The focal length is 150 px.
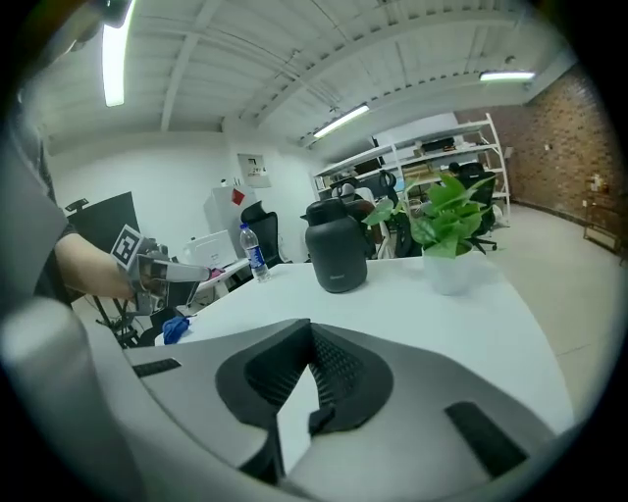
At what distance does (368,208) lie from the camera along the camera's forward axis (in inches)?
12.42

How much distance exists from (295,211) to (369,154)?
2.01 m

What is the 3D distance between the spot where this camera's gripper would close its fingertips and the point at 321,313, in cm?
20.9

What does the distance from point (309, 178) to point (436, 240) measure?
3.56 metres

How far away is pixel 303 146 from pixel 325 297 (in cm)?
400.8

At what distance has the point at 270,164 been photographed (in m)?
2.38

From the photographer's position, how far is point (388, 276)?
34.2cm

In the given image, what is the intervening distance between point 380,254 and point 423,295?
1260 mm

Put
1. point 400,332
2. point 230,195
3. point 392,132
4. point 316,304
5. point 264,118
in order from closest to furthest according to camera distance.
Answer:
point 400,332 → point 316,304 → point 230,195 → point 264,118 → point 392,132

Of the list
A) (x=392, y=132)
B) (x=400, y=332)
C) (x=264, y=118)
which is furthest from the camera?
(x=392, y=132)

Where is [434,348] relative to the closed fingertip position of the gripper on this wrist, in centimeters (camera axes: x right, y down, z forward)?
(16.7, 8.2, 3.1)

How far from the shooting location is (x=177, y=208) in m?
1.39

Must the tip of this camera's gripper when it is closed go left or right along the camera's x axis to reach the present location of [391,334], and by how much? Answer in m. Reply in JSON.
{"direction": "right", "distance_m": 0.127}

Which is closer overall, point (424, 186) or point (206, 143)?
point (206, 143)

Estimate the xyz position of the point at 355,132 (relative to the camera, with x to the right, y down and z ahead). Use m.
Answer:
(1.062, -2.763, 3.022)

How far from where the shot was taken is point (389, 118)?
2.43m

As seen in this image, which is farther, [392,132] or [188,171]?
[392,132]

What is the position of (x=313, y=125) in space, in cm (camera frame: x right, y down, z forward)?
(3.0, -269.4, 275.7)

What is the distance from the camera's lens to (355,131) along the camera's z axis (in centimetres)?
299.2

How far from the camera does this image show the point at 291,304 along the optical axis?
357 mm

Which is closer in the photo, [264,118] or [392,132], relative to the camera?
[264,118]

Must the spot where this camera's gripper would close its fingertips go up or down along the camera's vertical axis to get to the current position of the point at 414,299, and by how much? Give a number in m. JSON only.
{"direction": "down", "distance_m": 0.048}

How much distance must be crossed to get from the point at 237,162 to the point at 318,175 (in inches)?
84.22

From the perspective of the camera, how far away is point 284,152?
107.16 inches

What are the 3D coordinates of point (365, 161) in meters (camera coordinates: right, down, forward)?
(1.250, -1.988, 3.089)

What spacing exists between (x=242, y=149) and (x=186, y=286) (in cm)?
252.5

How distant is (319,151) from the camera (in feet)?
12.43
